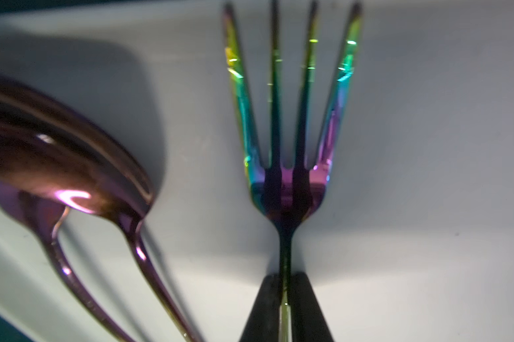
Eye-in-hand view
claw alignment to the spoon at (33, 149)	6.8 centimetres left, 6.7 centimetres up
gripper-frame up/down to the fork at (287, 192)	5.2 centimetres up
